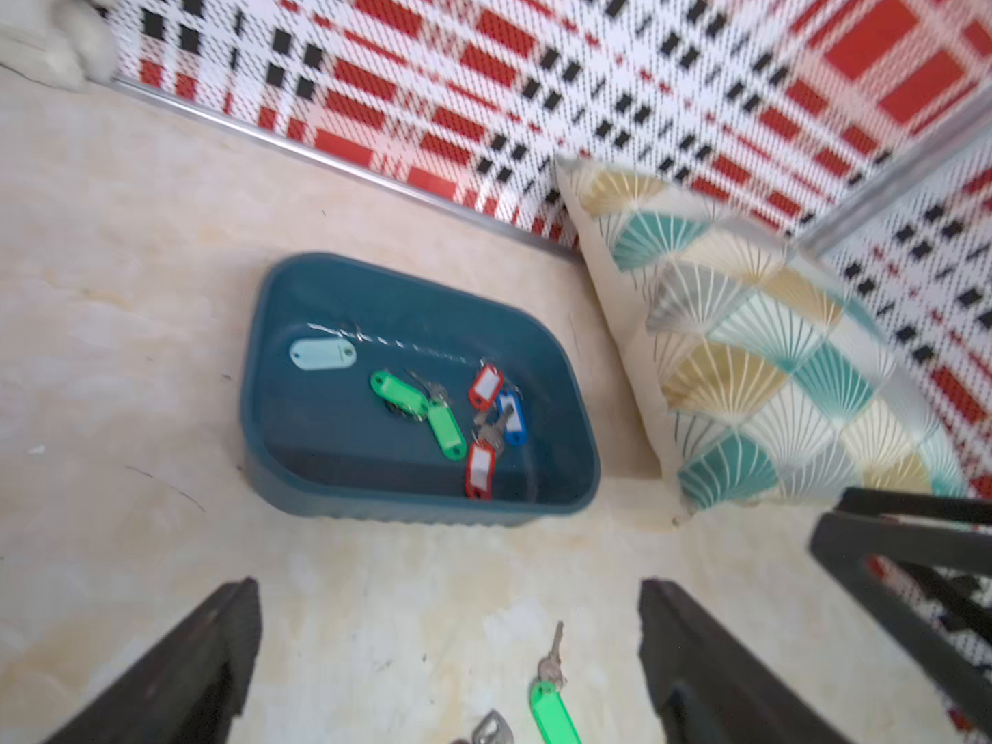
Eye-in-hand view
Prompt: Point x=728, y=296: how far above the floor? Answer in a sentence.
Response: It's 146 mm up.

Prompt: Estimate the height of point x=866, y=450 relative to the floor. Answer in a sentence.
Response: Its height is 128 mm.

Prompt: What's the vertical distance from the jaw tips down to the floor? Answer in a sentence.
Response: I'd estimate 195 mm.

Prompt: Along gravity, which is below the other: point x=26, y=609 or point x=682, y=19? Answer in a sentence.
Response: It's point x=26, y=609.

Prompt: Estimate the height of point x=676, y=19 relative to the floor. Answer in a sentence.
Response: Its height is 253 mm.

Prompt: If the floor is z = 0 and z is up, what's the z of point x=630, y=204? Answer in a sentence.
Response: Its height is 120 mm.

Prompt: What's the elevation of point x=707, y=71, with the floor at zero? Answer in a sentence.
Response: It's 234 mm up.

